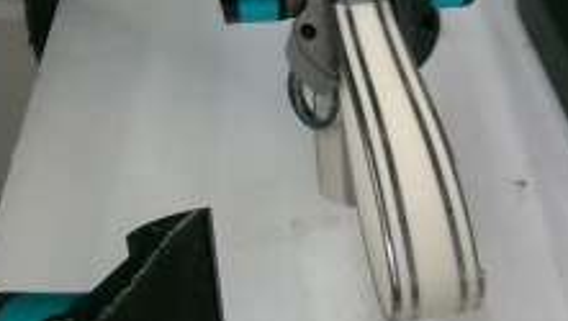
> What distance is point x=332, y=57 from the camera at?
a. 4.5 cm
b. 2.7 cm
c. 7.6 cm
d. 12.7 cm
d.
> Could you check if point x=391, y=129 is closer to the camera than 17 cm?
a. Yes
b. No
a.
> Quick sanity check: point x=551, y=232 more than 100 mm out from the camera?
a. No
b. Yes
b.
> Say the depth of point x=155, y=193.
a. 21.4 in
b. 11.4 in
b.
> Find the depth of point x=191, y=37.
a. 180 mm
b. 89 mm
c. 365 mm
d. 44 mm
c.
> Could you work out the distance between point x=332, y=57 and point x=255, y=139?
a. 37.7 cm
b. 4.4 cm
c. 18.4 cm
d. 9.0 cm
c.
